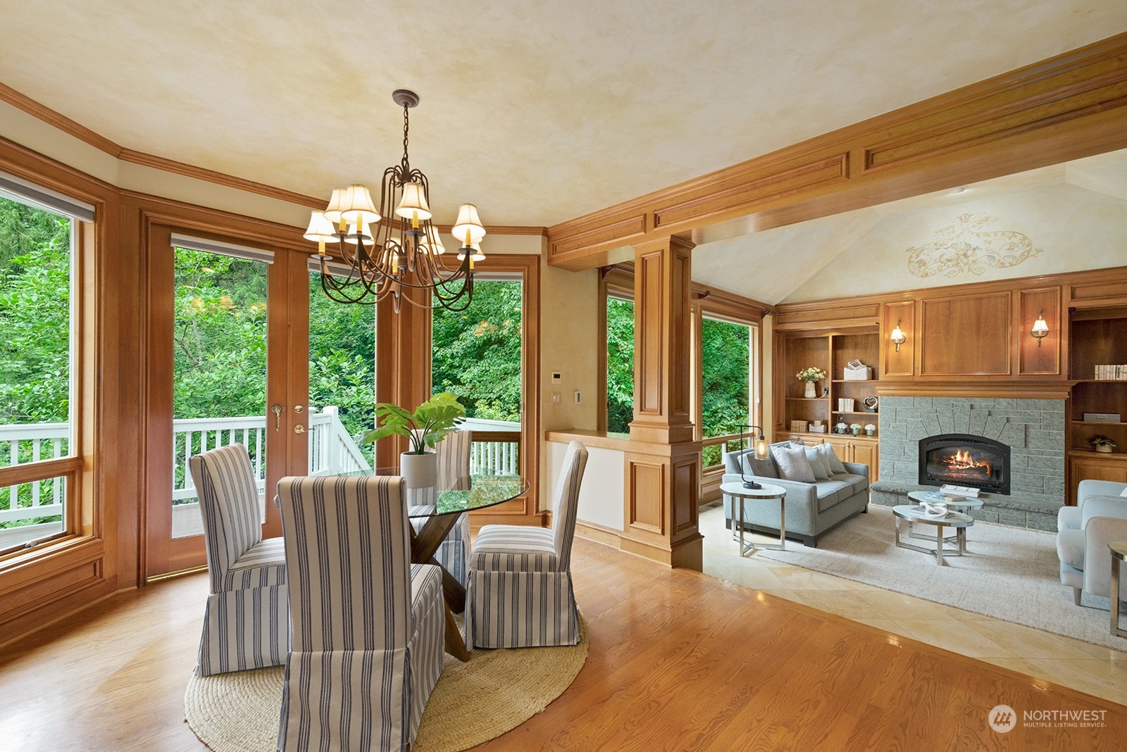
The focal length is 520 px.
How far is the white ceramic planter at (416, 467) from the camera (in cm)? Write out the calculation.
Edge pixels: (412, 452), (412, 489)
Real size ≈ 17.3 cm
Apparent size = 489 − 452 = 37 px
Distance = focal length × real size ÷ apparent size = 520 × 17.3 ÷ 37 = 243.1 cm
